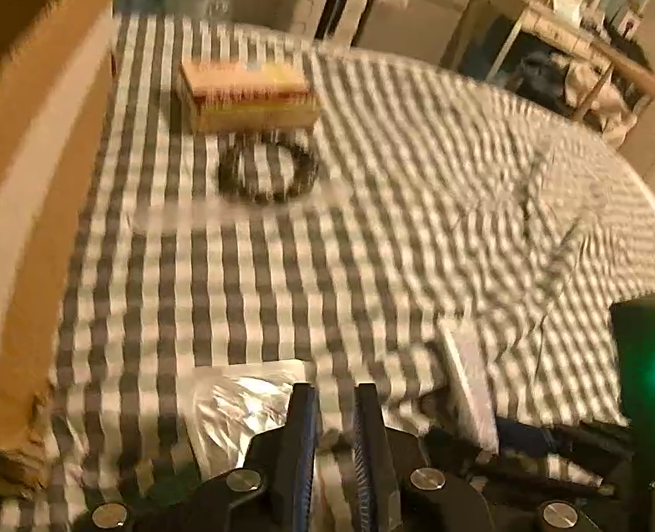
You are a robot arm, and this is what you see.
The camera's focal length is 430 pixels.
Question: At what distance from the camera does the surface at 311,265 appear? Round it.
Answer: 0.27 m

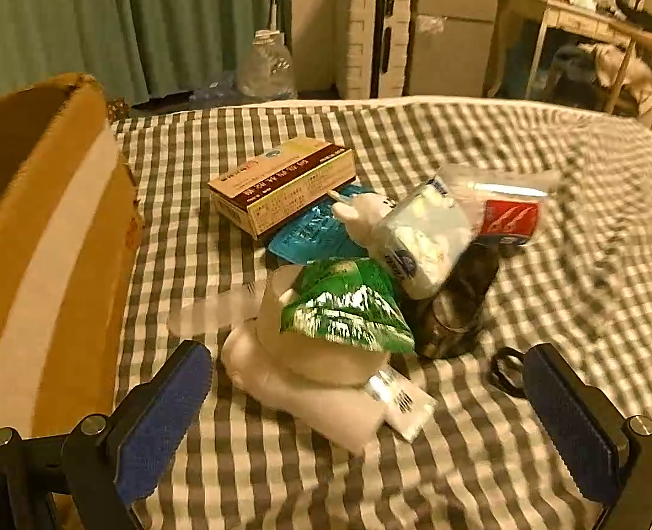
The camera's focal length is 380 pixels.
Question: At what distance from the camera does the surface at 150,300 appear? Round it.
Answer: 0.26 m

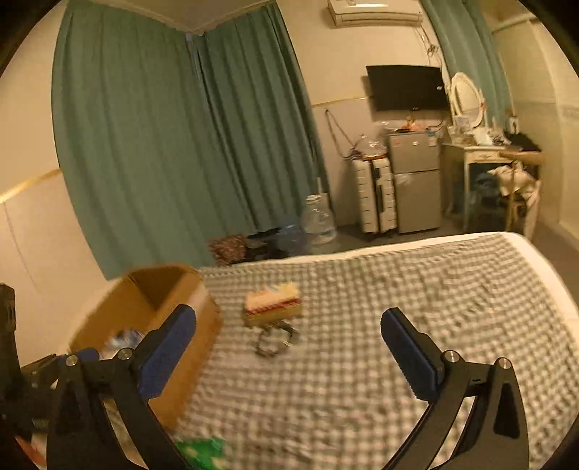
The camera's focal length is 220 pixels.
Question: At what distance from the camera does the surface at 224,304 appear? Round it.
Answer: 0.47 m

